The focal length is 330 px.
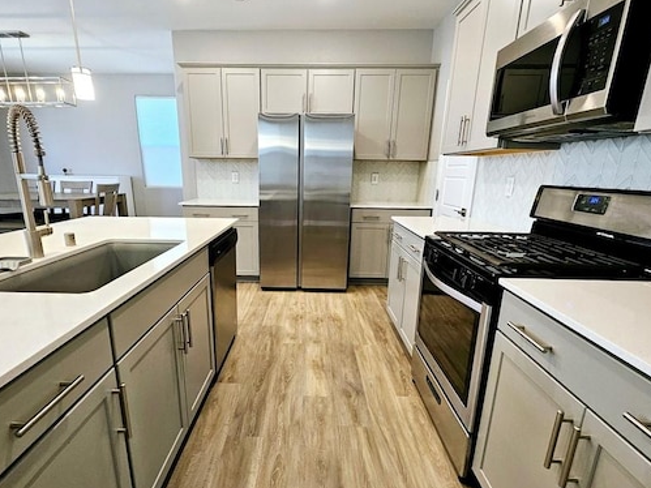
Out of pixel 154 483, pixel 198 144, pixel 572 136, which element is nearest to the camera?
pixel 154 483

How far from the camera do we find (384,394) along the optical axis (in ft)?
6.59

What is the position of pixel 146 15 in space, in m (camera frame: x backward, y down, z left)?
(-3.47, -2.39, 1.89)

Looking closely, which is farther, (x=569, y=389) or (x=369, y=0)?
(x=369, y=0)

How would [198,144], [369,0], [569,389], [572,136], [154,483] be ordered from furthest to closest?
[198,144] → [369,0] → [572,136] → [154,483] → [569,389]

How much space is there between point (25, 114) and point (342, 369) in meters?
2.12

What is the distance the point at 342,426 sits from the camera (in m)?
1.74

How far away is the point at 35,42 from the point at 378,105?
465 centimetres

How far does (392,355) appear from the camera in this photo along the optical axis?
2.44m

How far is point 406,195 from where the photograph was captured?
4.15m

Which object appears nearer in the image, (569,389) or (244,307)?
(569,389)

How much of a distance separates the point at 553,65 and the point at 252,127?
3.00 meters

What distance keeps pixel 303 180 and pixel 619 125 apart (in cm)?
252

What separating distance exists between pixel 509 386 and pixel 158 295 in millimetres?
1265

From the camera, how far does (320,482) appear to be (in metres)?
1.40

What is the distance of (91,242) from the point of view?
1574 mm

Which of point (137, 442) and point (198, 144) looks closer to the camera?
point (137, 442)

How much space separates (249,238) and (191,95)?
167cm

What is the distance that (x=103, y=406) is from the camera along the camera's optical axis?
2.80 feet

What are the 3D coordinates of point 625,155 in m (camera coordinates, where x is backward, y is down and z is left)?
(-1.46, -0.35, -1.21)

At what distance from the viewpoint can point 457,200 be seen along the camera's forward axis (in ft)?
10.1

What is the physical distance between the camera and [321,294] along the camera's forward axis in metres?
3.62

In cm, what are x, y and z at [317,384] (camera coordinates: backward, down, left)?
(-207, 89, 6)
